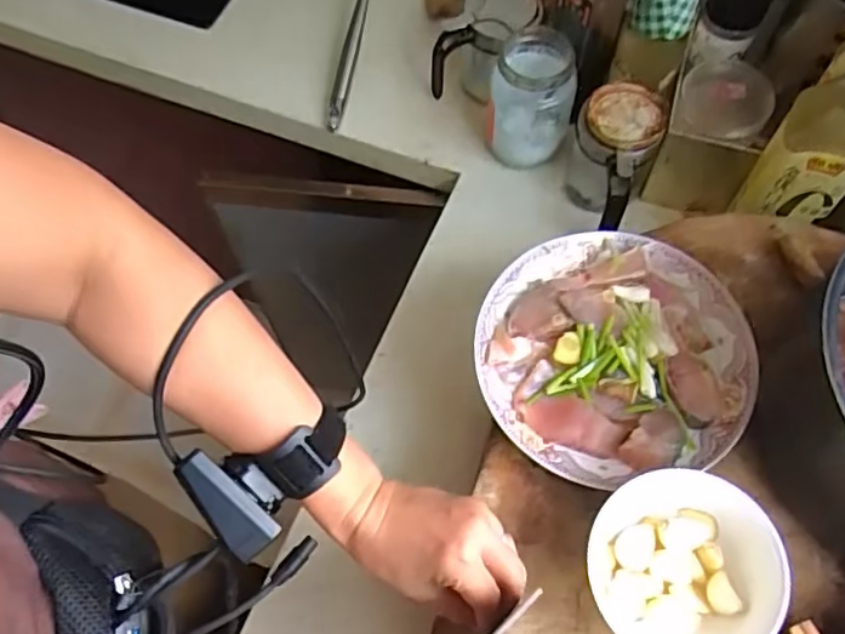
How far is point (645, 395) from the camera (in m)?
0.495
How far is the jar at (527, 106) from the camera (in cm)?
66.9
